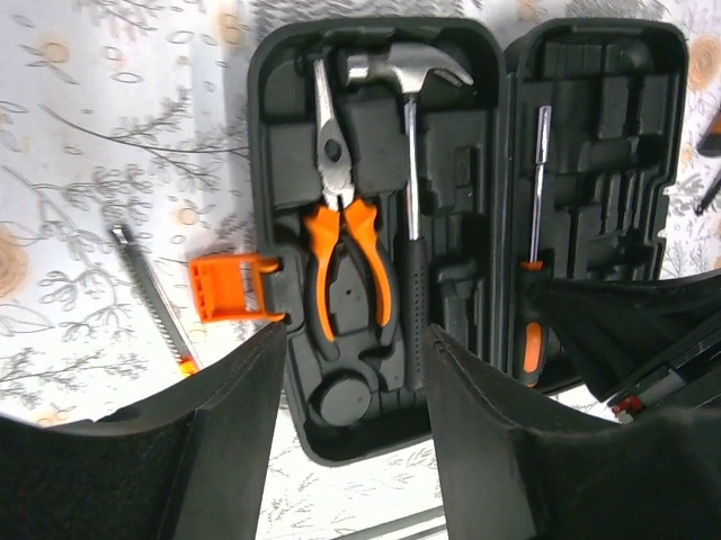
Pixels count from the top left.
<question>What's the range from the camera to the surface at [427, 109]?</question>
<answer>Roughly 24.5 centimetres.</answer>
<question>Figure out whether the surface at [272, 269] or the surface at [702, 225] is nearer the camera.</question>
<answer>The surface at [272, 269].</answer>
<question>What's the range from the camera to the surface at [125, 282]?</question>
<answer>Roughly 22.8 centimetres.</answer>
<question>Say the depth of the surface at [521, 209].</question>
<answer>Roughly 28.0 centimetres.</answer>
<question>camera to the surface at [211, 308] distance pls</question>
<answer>Roughly 24.2 centimetres.</answer>
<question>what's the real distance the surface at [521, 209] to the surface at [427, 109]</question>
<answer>Roughly 9.0 centimetres.</answer>
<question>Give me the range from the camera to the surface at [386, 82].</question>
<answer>Roughly 23.0 centimetres.</answer>
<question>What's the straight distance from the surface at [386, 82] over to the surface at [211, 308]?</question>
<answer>Roughly 15.5 centimetres.</answer>
